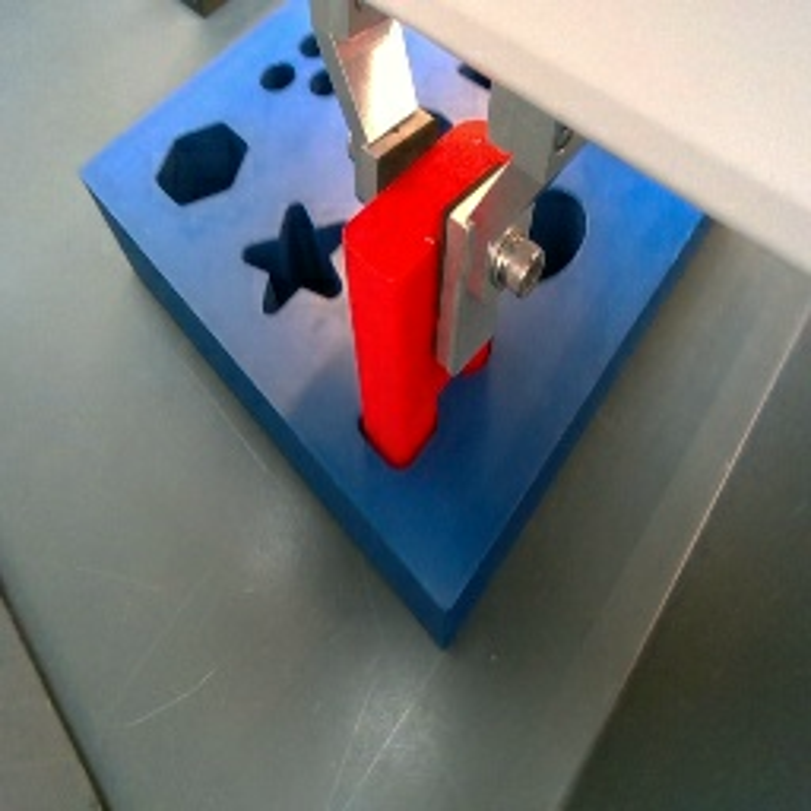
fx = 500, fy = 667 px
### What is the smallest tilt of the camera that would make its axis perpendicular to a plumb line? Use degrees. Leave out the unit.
59

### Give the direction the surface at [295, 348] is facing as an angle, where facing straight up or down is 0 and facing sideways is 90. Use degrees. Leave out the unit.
1

